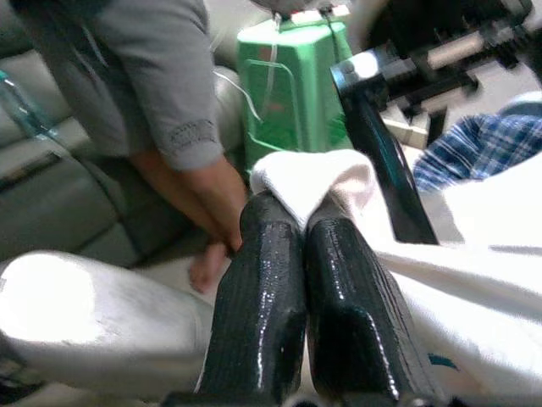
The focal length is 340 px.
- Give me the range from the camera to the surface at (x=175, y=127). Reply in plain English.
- It's 0.707 m away.
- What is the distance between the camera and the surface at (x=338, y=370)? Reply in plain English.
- Around 0.061 m.
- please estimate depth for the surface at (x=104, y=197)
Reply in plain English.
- I'd say 0.975 m.
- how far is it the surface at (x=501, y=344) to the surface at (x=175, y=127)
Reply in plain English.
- Straight line: 0.703 m.
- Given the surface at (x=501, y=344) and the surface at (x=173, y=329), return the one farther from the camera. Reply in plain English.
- The surface at (x=173, y=329) is the more distant one.
